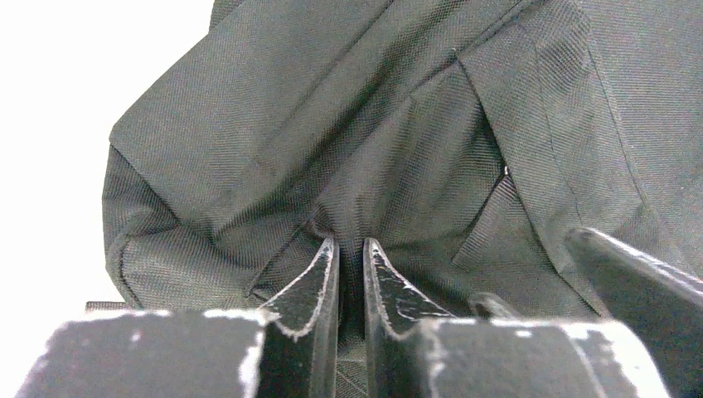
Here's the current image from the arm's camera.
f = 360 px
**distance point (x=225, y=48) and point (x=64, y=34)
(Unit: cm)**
10.6 cm.

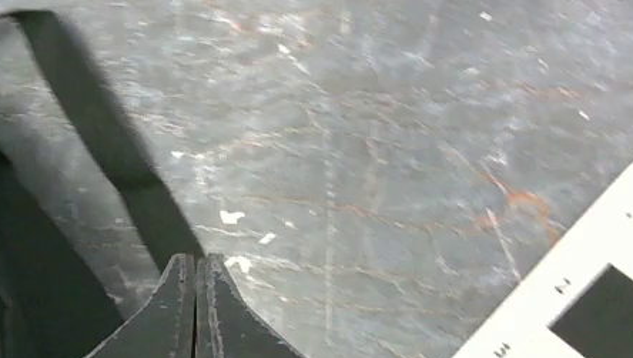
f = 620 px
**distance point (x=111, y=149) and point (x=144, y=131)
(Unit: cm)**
2.1 cm.

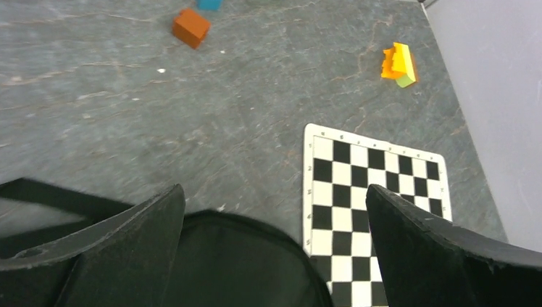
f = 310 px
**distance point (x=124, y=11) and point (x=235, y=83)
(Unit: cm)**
17.6 cm.

